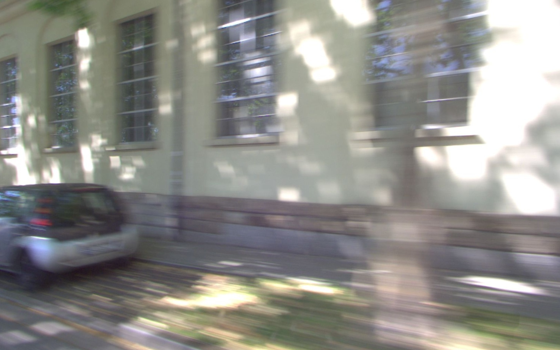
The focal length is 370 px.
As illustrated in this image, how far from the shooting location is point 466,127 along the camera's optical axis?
19.1ft

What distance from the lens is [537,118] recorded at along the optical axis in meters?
5.14

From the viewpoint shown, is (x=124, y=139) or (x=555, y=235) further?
(x=124, y=139)

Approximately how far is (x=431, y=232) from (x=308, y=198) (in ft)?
13.1

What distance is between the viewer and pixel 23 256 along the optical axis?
16.8 feet

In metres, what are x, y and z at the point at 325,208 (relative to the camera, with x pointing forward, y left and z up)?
(6.66, -0.84, -0.60)

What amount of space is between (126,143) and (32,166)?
5.00 m

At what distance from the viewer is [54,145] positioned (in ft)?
39.3

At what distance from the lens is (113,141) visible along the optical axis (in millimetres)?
10135

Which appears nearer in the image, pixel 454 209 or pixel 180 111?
pixel 454 209

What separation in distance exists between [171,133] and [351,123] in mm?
4483

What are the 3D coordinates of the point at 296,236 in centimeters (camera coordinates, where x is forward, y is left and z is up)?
(695, -32, -113)

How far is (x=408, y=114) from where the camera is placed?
10.0 feet

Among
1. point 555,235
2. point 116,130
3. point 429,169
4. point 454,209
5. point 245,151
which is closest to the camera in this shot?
point 429,169

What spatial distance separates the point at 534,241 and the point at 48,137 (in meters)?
13.3

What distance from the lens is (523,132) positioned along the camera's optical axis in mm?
5226

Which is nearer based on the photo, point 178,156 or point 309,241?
point 309,241

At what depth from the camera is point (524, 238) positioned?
5.11 metres

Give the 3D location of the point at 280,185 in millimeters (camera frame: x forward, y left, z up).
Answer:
(7318, -18, -213)

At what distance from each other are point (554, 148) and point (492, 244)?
4.96 feet

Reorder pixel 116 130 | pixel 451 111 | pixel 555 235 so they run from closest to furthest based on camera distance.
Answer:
pixel 555 235 → pixel 451 111 → pixel 116 130

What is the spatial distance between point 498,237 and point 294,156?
360 centimetres

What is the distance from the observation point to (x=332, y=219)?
662 centimetres
